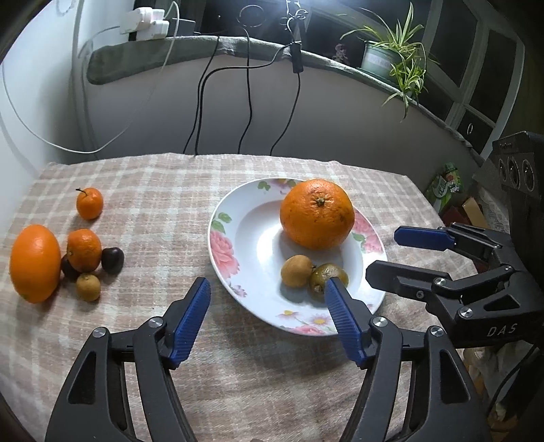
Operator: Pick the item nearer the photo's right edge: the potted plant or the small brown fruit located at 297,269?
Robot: The potted plant.
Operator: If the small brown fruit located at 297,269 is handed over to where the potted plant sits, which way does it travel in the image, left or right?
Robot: Right.
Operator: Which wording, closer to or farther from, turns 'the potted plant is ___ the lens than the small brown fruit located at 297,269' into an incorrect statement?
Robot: Closer to.
